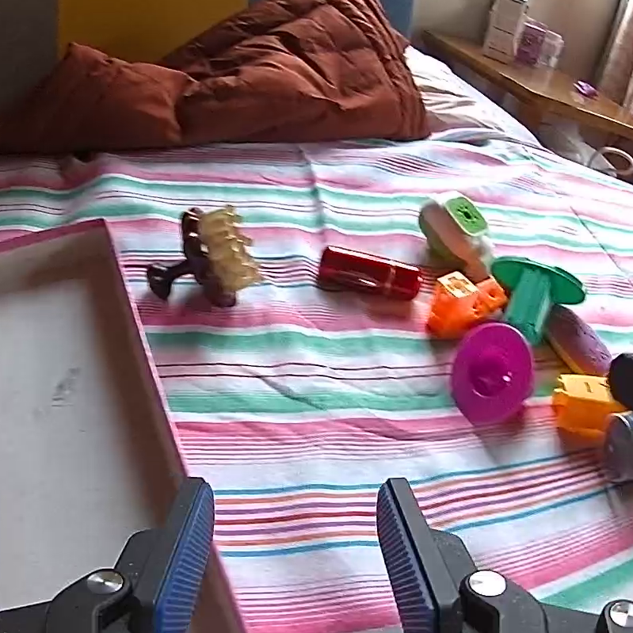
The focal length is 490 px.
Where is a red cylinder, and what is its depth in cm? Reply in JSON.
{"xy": [369, 274], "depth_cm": 32.3}
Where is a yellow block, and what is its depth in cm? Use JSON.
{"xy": [583, 401], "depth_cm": 25.7}
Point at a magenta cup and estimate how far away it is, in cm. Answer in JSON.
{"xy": [492, 373], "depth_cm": 26.6}
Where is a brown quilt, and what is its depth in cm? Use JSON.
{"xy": [242, 84], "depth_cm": 42.8}
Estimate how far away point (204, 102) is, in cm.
42.3
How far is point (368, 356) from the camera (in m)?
0.293
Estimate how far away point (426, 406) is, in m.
0.273
